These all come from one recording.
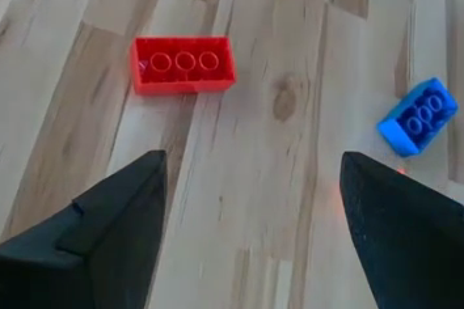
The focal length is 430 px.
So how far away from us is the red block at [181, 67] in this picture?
0.271 meters

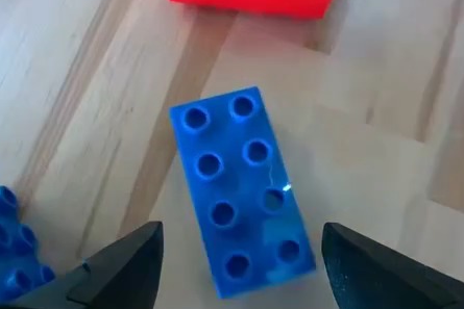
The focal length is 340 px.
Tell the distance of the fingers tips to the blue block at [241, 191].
0.017 meters

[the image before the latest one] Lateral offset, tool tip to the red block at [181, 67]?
left 0.036 meters

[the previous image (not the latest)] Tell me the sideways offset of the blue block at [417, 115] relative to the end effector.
right 0.142 meters

